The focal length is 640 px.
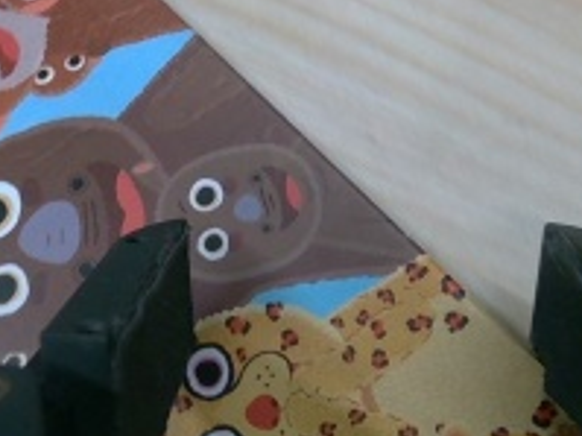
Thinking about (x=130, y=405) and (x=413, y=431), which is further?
(x=413, y=431)

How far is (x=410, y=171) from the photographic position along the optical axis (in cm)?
12.6

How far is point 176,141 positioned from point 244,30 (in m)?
0.030

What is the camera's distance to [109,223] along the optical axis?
13.1cm

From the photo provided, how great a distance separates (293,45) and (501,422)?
8.7cm

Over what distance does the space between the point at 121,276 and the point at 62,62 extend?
3.33 inches

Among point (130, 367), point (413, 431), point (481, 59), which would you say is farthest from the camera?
point (481, 59)

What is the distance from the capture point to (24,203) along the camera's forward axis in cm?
13.5

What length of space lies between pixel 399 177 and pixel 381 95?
0.75 inches

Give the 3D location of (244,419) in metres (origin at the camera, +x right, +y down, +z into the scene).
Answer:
(-0.008, 0.036, 0.114)

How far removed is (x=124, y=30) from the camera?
0.482 ft

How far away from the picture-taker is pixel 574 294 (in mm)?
79

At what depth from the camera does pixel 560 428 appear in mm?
106

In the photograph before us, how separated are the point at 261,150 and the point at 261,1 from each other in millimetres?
37

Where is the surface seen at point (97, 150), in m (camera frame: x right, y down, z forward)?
(-0.041, -0.014, 0.137)

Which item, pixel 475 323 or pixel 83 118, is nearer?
pixel 475 323

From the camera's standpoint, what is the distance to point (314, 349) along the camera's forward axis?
116mm

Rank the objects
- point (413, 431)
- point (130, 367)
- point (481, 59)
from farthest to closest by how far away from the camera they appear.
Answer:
1. point (481, 59)
2. point (413, 431)
3. point (130, 367)

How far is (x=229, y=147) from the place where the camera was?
0.436 ft

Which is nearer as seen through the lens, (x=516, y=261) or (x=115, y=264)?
(x=115, y=264)

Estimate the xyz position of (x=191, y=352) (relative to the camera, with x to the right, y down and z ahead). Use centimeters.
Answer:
(-1.8, 2.4, 11.5)

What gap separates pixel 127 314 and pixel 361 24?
0.093 metres

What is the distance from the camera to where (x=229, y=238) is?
126 mm
